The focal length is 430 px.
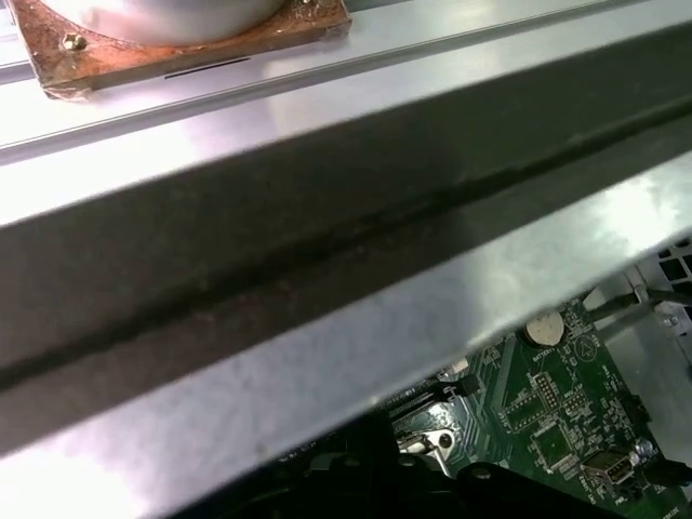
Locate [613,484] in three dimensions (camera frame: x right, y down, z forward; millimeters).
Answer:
(120, 98, 188)

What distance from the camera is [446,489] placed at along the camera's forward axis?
91 mm

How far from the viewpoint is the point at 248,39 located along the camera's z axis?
219 mm

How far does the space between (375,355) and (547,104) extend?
25 millimetres

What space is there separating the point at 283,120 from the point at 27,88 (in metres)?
0.12

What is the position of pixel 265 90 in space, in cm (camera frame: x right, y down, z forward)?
(-4.1, -9.0, 22.3)

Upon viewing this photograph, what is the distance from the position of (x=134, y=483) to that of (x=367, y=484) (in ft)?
0.25

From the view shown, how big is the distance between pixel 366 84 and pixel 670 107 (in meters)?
0.22

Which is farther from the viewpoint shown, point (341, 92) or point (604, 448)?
point (341, 92)

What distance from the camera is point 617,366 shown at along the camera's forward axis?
0.22 m

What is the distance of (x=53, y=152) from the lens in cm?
19.1

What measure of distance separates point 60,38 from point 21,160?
0.06 m

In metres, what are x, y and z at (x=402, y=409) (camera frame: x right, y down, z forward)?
(0.024, 0.060, 0.176)

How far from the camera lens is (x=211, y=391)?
0.03 meters

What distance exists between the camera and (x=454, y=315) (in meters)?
0.03

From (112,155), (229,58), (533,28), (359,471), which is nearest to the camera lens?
(359,471)

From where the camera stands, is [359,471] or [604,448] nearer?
[359,471]

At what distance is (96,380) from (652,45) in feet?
0.17

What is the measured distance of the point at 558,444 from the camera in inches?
7.42

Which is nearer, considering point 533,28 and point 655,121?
point 655,121

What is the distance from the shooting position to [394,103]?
0.23m

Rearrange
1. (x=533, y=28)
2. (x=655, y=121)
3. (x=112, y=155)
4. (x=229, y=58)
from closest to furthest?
1. (x=655, y=121)
2. (x=112, y=155)
3. (x=229, y=58)
4. (x=533, y=28)

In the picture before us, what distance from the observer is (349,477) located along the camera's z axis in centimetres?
9.3
